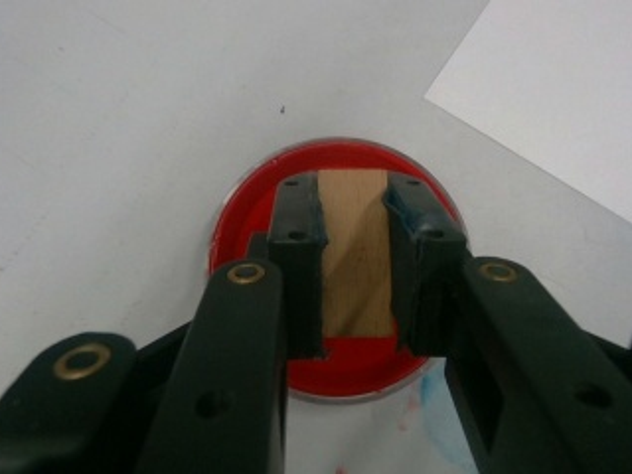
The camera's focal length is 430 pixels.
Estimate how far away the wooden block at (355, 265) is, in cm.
10.0
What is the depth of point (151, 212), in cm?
14.7
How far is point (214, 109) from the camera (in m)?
0.154
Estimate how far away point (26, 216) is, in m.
0.149
